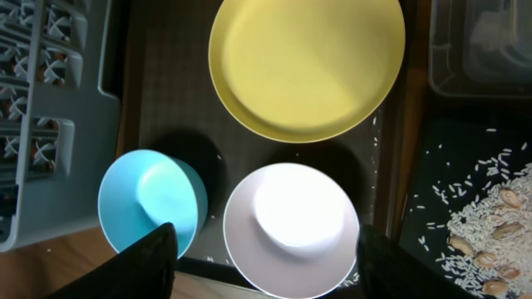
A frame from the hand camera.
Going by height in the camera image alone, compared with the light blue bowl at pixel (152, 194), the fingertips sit lower.
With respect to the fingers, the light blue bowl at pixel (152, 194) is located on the left.
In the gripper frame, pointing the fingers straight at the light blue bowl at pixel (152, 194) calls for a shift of 13.3 cm left and 11.1 cm down.
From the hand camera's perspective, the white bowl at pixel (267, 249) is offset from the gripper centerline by 13.4 cm down.
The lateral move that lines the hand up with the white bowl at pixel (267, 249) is 0.3 cm right.
